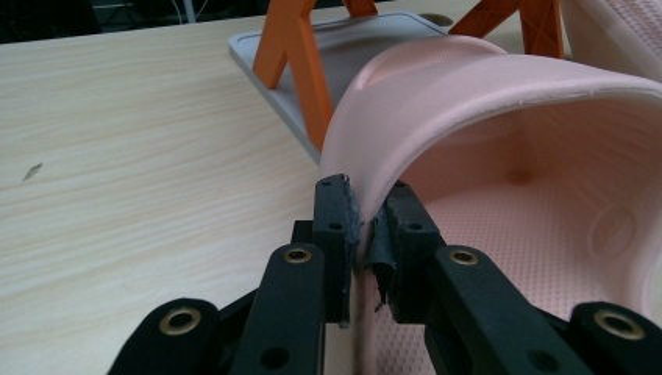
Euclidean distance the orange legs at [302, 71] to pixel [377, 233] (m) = 0.152
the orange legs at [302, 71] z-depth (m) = 0.209
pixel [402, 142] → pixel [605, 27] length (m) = 0.307
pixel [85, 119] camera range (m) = 0.256
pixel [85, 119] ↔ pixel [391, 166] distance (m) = 0.267
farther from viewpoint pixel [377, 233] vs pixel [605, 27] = pixel [605, 27]
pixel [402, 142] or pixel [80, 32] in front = pixel [402, 142]
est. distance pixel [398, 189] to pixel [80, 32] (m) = 1.757
